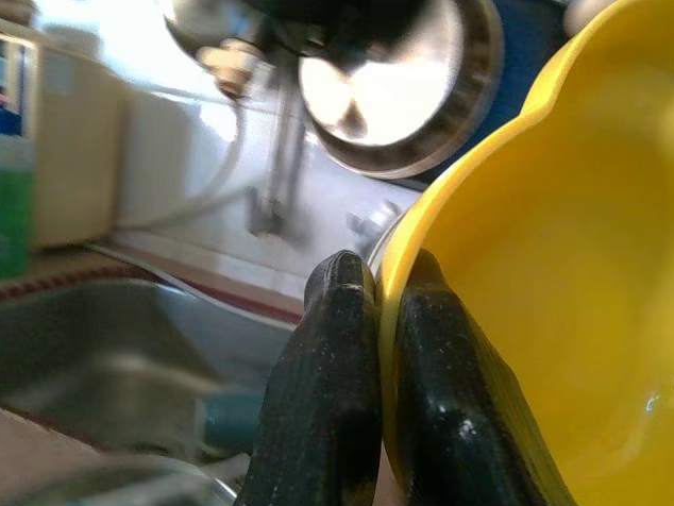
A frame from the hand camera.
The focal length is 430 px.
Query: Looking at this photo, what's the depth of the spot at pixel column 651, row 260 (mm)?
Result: ~141 millimeters
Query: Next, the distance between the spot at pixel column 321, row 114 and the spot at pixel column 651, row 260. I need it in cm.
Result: ~47 centimeters
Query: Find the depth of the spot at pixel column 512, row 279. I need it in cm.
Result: ~13 centimeters
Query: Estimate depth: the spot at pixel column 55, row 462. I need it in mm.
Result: ~271 millimeters
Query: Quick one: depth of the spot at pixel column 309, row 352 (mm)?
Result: ~62 millimeters
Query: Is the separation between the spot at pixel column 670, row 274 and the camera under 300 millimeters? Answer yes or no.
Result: yes
